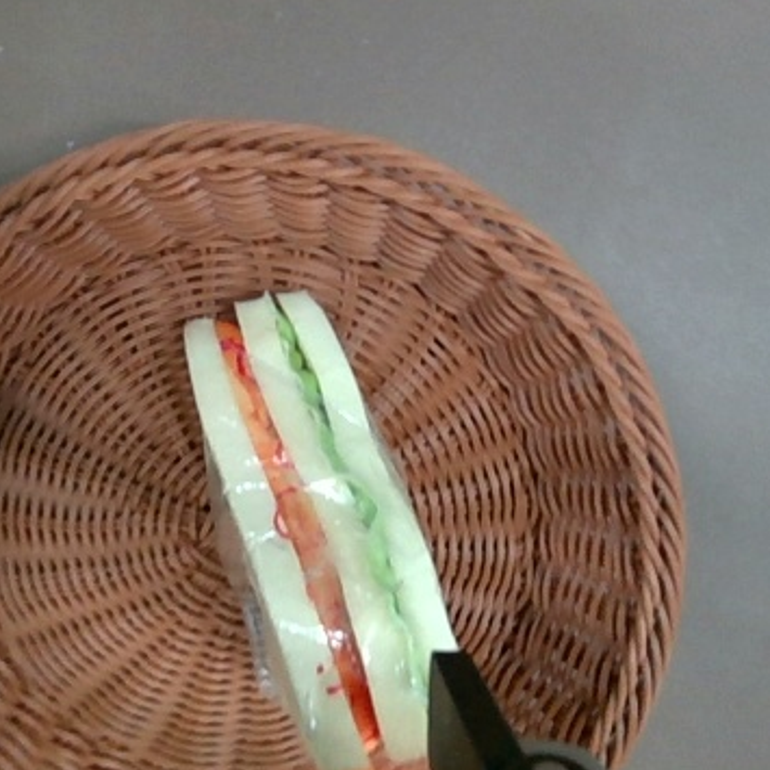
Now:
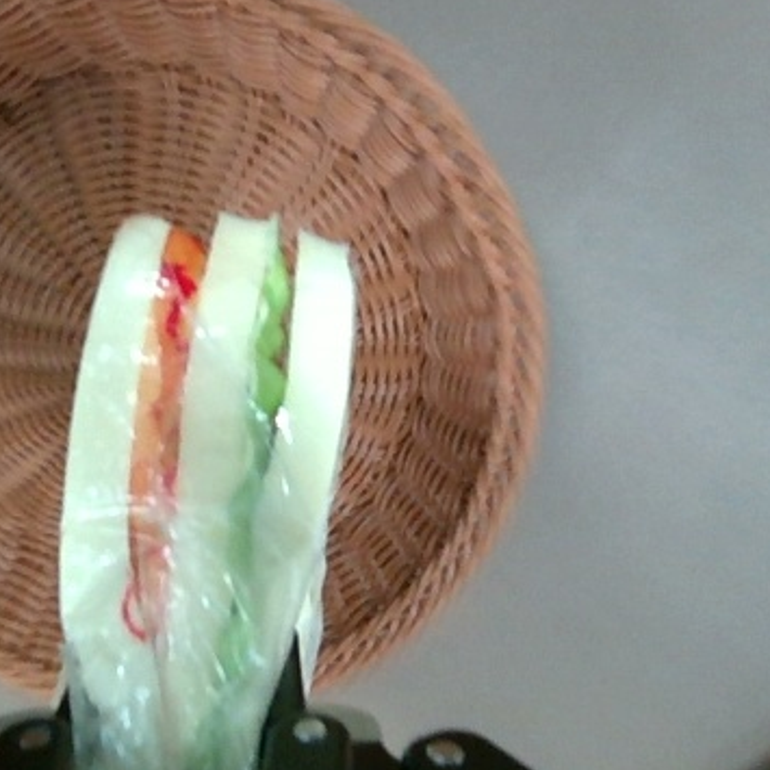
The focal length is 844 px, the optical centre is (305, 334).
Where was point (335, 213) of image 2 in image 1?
[379, 326]
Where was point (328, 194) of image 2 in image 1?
[365, 310]
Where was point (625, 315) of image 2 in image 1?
[697, 312]
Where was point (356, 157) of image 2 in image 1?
[377, 264]
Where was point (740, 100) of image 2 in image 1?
[713, 71]
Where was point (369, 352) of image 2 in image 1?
[468, 449]
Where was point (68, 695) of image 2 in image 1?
on the gripper
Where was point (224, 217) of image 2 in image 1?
moved
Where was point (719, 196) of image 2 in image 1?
[733, 165]
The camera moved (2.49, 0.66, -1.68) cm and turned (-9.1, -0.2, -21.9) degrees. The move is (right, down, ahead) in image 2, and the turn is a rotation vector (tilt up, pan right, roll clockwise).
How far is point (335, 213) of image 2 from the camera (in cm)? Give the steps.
In image 1: (379, 326)
Lens distortion: small
With the camera's turn undone = (379, 326) rotated by (9.1, 0.2, 21.9) degrees = (406, 223)
Shift in x = 406 - 335 = 71 px
Pixels from centre = 406 - 305 = 101 px
Depth = (focal length × move right - pixels from centre × move ahead) / shift = (844 × 2.49 - 101 × (-1.68)) / 71 = (2101.56 - (-169.68)) / 71 = 2271.24 / 71 = 32.0 cm
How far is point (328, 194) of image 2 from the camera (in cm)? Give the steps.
In image 1: (365, 310)
Lens distortion: small
With the camera's turn undone = (365, 310) rotated by (9.1, 0.2, 21.9) degrees = (399, 203)
Shift in x = 399 - 328 = 71 px
Pixels from centre = 399 - 305 = 94 px
Depth = (focal length × move right - pixels from centre × move ahead) / shift = (844 × 2.49 - 94 × (-1.68)) / 71 = (2101.56 - (-157.92)) / 71 = 2259.48 / 71 = 31.8 cm
